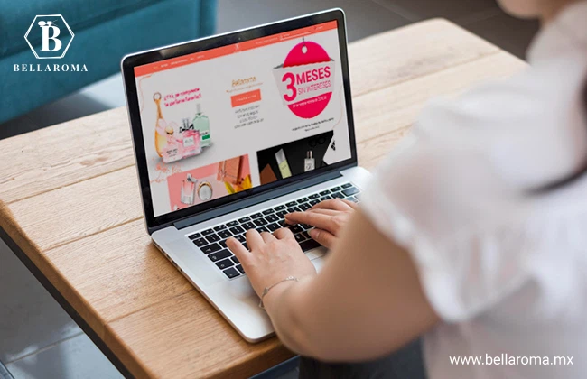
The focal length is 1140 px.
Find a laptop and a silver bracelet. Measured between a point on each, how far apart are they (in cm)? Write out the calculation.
Laptop: pixel (240, 147), depth: about 139.8 cm
Silver bracelet: pixel (272, 286), depth: about 120.4 cm
Gap across the image: about 16.0 cm
Depth gap = 139.8 - 120.4 = 19.4 cm
Total distance = sqrt(gap across the image^2 + depth gap^2) = sqrt(16.0^2 + 19.4^2) = 25.1 cm
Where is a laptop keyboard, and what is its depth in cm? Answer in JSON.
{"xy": [264, 225], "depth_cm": 138.2}
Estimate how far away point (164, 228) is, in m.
1.364
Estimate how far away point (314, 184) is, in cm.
146.1
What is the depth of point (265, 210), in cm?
140.5
